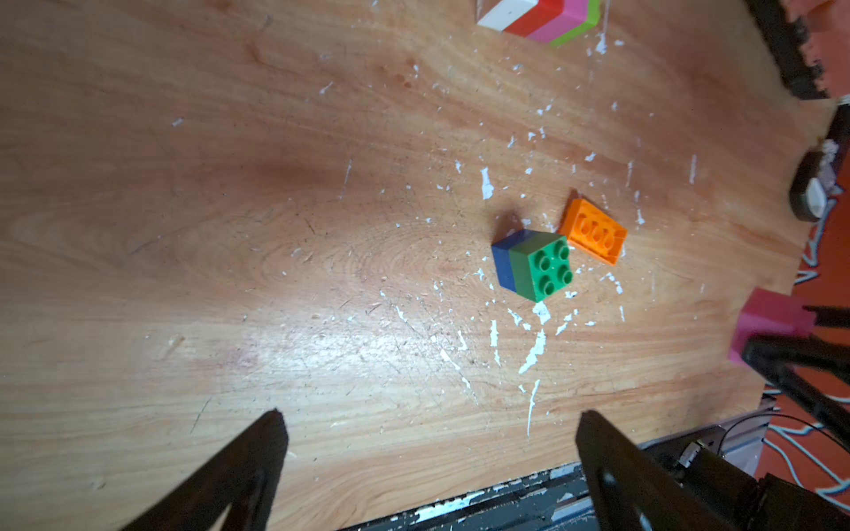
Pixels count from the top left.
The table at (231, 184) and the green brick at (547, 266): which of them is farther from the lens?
the green brick
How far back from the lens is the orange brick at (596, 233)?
24.4 centimetres
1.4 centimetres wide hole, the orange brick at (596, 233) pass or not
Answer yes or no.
no
